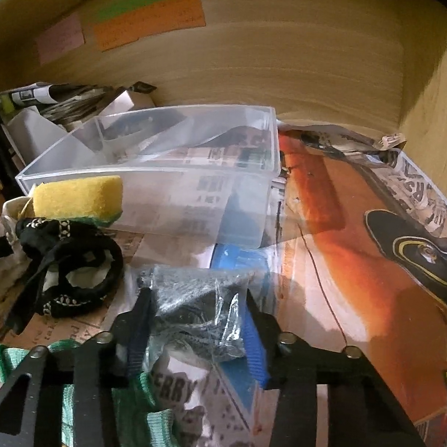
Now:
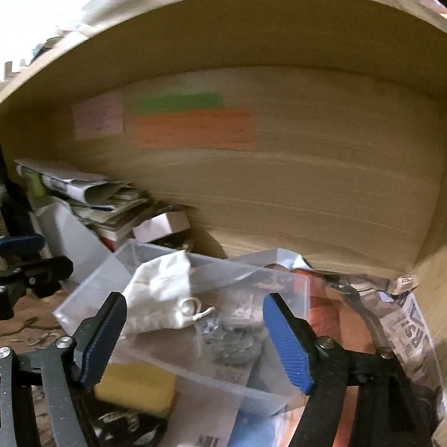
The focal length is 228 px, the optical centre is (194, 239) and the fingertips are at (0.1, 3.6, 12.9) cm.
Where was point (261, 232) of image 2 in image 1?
[226, 97]
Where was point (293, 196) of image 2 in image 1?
[250, 56]
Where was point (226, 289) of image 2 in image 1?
[196, 148]
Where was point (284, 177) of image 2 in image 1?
[238, 41]
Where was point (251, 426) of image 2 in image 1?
[235, 259]
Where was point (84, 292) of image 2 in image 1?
[43, 159]
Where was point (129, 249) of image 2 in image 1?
[93, 123]
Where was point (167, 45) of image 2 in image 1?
out of view
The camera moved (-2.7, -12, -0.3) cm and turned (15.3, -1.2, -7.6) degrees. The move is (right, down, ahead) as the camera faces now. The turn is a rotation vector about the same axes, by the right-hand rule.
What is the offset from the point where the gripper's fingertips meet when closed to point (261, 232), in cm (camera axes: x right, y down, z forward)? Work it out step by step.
Same point in image 1: (226, 97)
Lens distortion: too large to triangulate
Depth by eye ≈ 36.9 cm
Right of the camera ≈ 11.2 cm
Down from the camera ≈ -1.2 cm
Offset = (right, down, depth) − fingertips = (11.2, -1.2, 36.9) − (0.1, 3.6, 12.9) = (11.1, -4.8, 24.0) cm
Would closing now pinch that exact spot? no
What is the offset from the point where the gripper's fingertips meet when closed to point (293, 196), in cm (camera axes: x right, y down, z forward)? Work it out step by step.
Same point in image 1: (250, 56)
Lens distortion: too large to triangulate
Depth by eye ≈ 31.6 cm
Right of the camera ≈ 14.9 cm
Down from the camera ≈ -6.6 cm
Offset = (right, down, depth) − fingertips = (14.9, -6.6, 31.6) − (0.1, 3.6, 12.9) = (14.8, -10.2, 18.7) cm
Would closing now pinch that exact spot? no
